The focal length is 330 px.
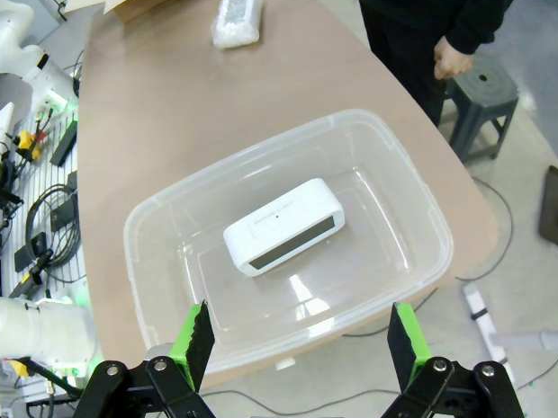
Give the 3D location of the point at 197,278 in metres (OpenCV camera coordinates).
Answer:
(-0.111, 0.094, 0.428)

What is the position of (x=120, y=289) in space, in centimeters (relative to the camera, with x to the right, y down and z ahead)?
(-24.2, 12.2, 44.8)

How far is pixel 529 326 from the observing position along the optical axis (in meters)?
1.002

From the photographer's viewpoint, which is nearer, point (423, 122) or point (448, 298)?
point (423, 122)

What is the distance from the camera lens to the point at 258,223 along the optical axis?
35.9 centimetres

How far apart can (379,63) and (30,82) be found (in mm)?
1008

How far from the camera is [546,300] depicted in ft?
3.325

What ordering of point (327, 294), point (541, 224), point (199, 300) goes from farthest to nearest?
point (541, 224) > point (199, 300) > point (327, 294)

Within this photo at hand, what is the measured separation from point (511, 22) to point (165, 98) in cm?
237.2

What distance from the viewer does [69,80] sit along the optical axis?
0.883 meters

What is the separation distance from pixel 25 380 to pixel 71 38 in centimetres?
347.7

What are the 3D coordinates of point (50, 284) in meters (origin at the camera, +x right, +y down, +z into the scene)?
(-0.564, 0.183, 0.654)

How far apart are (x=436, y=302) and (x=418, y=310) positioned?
0.254 feet

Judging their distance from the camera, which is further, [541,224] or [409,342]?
[541,224]

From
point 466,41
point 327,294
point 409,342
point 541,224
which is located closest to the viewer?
point 409,342

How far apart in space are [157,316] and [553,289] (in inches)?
59.19

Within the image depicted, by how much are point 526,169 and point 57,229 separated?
184.2 cm

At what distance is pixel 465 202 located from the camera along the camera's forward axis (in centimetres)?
38.4

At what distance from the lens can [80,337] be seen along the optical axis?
543 millimetres

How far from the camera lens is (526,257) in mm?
1103

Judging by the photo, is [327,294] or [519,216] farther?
[519,216]

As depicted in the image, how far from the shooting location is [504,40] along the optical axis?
1549mm

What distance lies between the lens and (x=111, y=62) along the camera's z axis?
0.693 meters
